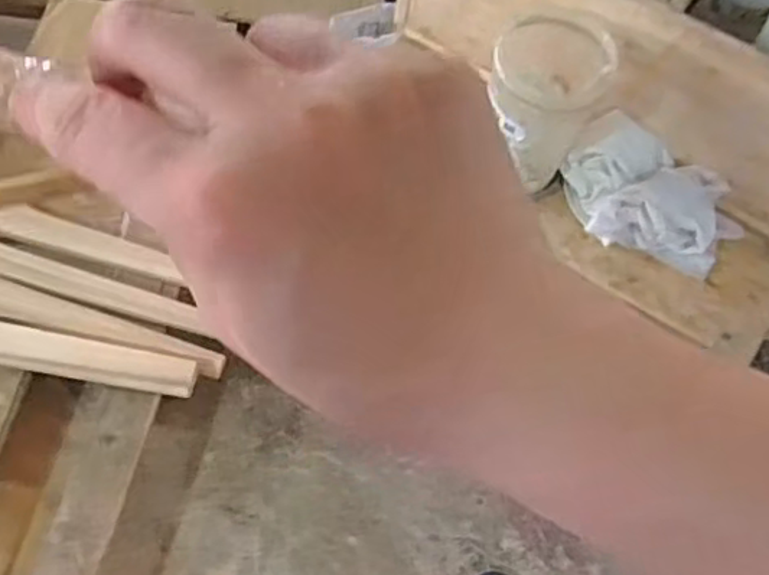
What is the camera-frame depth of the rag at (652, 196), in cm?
86.9
